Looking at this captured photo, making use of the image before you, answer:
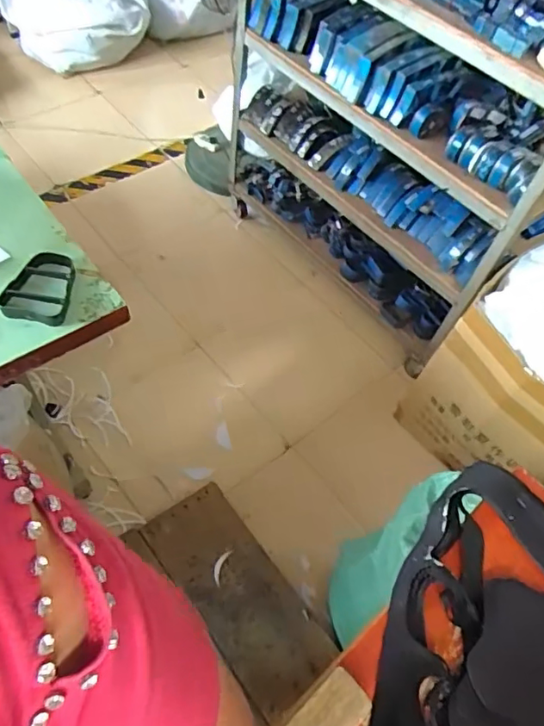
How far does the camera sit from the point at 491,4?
3.926ft

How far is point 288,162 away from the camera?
1885mm

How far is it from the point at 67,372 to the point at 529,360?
1299mm

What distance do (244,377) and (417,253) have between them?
0.693m

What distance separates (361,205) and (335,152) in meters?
0.189

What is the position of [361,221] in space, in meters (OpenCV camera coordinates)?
(0.300, -0.470, 1.811)

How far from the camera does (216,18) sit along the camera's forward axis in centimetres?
251.5

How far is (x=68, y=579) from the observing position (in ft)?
0.626

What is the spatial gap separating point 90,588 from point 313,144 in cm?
181.3

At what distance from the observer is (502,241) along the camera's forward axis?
1.386m

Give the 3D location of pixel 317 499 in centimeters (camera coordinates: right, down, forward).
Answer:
(13.9, 42.1, 162.2)

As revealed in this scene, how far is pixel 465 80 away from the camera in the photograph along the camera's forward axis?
1.485m

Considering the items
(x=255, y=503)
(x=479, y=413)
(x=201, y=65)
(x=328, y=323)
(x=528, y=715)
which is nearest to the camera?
(x=528, y=715)

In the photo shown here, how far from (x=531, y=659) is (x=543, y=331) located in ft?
3.137

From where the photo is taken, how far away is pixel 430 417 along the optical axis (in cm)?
165.4

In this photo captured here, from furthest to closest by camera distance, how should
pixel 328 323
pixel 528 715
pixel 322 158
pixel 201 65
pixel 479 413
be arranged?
pixel 201 65, pixel 328 323, pixel 322 158, pixel 479 413, pixel 528 715

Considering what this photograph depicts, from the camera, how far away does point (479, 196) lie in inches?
54.99

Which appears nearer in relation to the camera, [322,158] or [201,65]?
[322,158]

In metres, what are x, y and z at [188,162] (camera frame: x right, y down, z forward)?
(-0.359, -0.854, 2.317)

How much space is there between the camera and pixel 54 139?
225.0 cm

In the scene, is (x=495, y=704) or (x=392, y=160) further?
(x=392, y=160)

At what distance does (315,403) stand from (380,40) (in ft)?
3.501

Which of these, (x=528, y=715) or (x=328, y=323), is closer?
(x=528, y=715)
